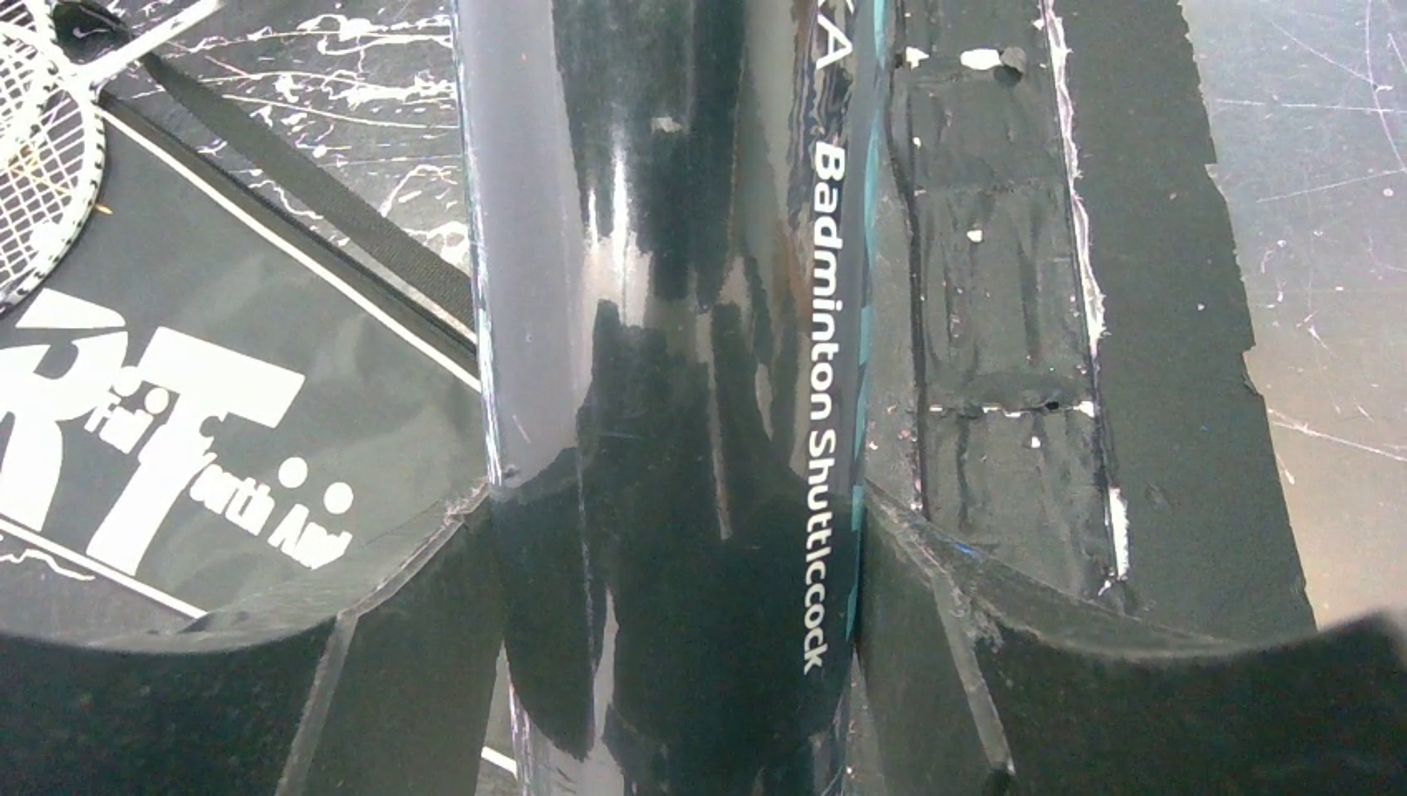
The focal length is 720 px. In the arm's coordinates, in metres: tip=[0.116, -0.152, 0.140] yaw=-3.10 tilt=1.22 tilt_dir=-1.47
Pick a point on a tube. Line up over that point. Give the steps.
Tube: pixel (664, 332)
Going straight down, the gripper lands at: (679, 490)
Offset right in the picture ≈ 0.009 m (measured in the arm's xy plane; from this camera angle, the point appears left of the landing spot)
Offset up in the picture ≈ 0.008 m
Picture right, in the arm's axes = (cos(yaw), sin(yaw)) = (cos(-3.10), sin(-3.10)) = (-0.999, -0.042)
Picture up, in the arm's axes = (-sin(yaw), cos(yaw)) = (0.042, -0.999)
Move = offset right · picture right + offset up · picture up = 0.009 · (-0.999, -0.042) + 0.008 · (0.042, -0.999) = (-0.009, -0.008) m
Target = tip + move = (0.116, -0.152) + (-0.009, -0.008) = (0.107, -0.160) m
Distance to move = √((-0.009)² + (-0.008)²) = 0.012 m
Lined up to begin with (within 0.02 m)? 0.012 < 0.02, so yes
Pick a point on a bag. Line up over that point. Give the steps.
Bag: pixel (249, 332)
Going straight down, the gripper lands at: (679, 490)
Offset right in the picture ≈ -0.222 m
Offset up in the picture ≈ 0.105 m
Picture right, in the arm's axes = (cos(yaw), sin(yaw)) = (cos(-3.10), sin(-3.10)) = (-0.999, -0.042)
Picture up, in the arm's axes = (-sin(yaw), cos(yaw)) = (0.042, -0.999)
Move = offset right · picture right + offset up · picture up = -0.222 · (-0.999, -0.042) + 0.105 · (0.042, -0.999) = (0.226, -0.096) m
Target = tip + move = (0.116, -0.152) + (0.226, -0.096) = (0.342, -0.248) m
Distance to move = √(0.226² + (-0.096)²) = 0.246 m
Lined up to begin with (within 0.02 m)? 0.246 ≥ 0.02, so no
